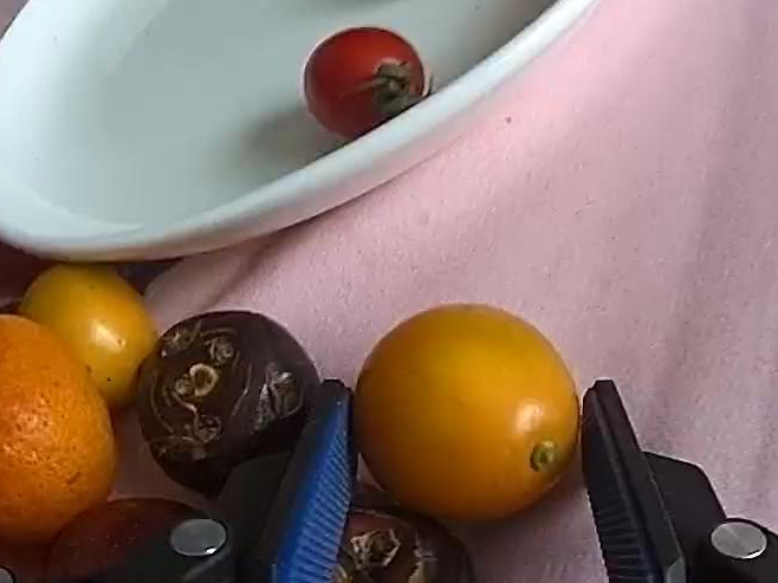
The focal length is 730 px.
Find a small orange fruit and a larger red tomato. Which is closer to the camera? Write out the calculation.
Small orange fruit: pixel (464, 396), depth: about 10.6 cm
Larger red tomato: pixel (364, 76), depth: about 16.3 cm
Depths: 10.6 < 16.3
Closer to the camera: small orange fruit
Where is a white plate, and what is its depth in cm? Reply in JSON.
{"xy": [135, 114], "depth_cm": 23.4}
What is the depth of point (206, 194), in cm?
19.2
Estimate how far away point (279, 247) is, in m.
0.18
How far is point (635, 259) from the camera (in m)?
0.15
